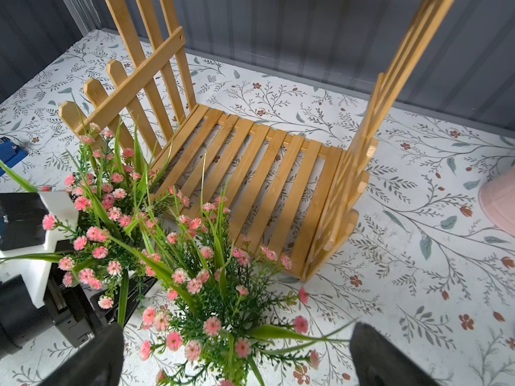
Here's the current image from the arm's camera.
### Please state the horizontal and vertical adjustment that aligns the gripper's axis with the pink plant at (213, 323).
You'd move 1.9 cm left and 3.7 cm down.

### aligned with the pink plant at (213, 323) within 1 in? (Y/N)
N.

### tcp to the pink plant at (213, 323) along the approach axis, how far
Around 3.6 cm forward.

